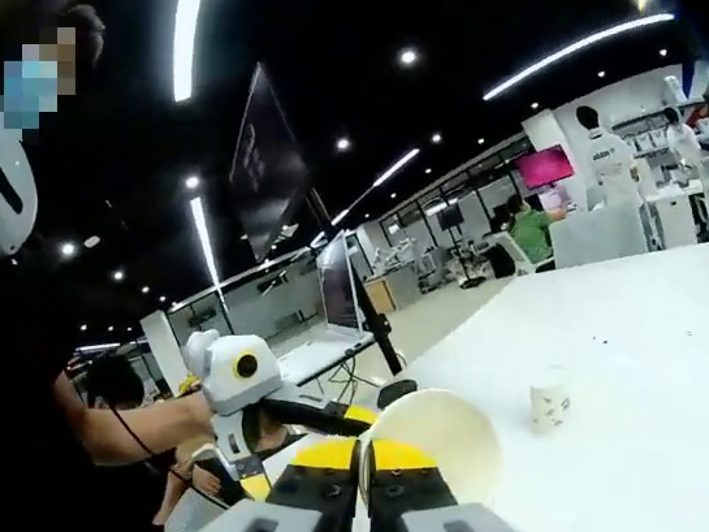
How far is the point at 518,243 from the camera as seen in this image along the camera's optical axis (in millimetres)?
1906

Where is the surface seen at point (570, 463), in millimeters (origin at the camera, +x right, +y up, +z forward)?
(261, -222, 183)

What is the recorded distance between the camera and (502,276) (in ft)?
13.266

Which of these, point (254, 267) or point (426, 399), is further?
point (254, 267)

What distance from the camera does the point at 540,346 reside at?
48.5cm

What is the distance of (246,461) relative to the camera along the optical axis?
0.540 feet

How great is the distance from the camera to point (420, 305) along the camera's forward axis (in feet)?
15.708

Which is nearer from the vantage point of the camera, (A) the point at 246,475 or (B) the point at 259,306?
(A) the point at 246,475

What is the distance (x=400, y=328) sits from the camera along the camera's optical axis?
3.903m

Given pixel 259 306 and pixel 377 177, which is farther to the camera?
pixel 259 306

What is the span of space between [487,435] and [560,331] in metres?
0.574

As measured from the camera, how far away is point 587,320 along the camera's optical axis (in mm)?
464

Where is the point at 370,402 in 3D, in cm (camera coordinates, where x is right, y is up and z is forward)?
(3.8, -33.2, 61.0)

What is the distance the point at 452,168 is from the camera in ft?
17.417

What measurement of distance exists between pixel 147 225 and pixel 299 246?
3183mm

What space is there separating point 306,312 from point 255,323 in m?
1.090

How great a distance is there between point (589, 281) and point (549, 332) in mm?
350
